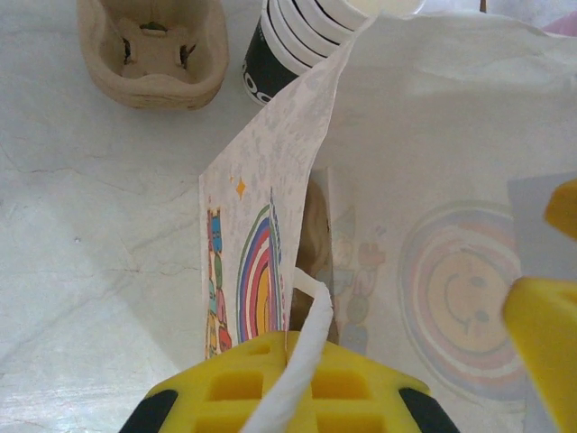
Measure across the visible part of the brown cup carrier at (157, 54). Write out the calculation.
Physical size ≈ 10.3 cm
Opposite edges: (83, 54), (228, 54)
Size in the image = 228 - 83 = 145 px
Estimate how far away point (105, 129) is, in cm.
30.7
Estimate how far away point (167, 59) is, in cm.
30.4
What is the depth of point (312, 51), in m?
0.25
